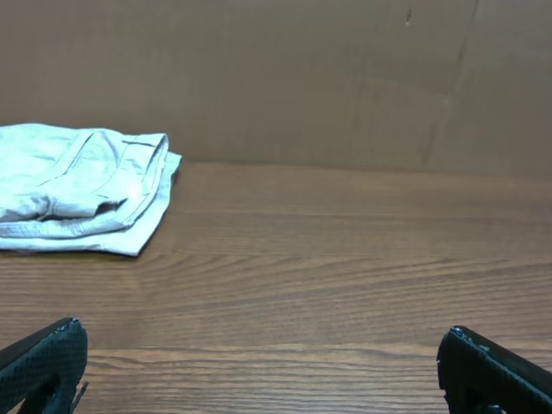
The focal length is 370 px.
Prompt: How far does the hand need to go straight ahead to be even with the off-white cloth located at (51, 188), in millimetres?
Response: 311 millimetres

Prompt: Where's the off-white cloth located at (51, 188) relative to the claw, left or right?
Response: left

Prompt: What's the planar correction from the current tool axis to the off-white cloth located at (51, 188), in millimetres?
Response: 240 millimetres to the left, 90 millimetres down

